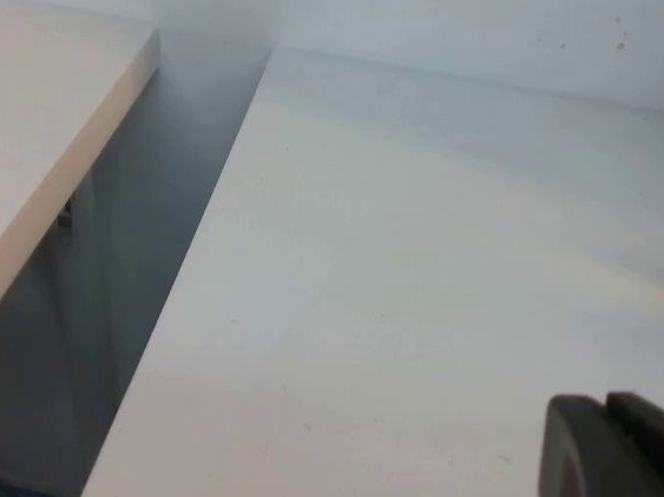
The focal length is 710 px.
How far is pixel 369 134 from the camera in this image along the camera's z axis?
50.5 cm

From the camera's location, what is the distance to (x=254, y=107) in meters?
0.512

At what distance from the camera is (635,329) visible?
38.0cm

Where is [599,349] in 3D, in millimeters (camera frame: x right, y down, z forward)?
(134, 51, 362)

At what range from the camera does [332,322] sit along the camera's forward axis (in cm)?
34.5

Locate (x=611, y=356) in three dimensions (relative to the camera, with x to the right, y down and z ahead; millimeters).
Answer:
(139, 54, 359)

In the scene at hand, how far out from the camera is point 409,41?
23.65 inches

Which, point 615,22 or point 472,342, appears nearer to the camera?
point 472,342

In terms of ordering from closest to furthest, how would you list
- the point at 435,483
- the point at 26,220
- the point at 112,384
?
the point at 435,483, the point at 26,220, the point at 112,384

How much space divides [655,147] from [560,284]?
224 mm

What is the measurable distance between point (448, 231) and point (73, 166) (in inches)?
9.33

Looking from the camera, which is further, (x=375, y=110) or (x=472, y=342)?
(x=375, y=110)

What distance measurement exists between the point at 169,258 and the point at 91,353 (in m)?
0.163

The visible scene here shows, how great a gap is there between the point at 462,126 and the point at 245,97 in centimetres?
21.0

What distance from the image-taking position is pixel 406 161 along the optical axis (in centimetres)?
48.3

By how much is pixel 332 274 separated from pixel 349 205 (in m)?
0.070

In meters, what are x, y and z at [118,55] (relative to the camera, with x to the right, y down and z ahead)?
(-0.163, -0.148, 0.554)

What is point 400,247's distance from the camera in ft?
1.323

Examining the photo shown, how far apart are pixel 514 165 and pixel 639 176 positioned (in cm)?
9.5

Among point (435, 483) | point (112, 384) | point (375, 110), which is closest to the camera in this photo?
point (435, 483)

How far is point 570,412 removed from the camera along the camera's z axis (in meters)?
0.103

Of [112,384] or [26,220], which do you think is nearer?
[26,220]

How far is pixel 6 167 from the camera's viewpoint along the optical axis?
41.5cm
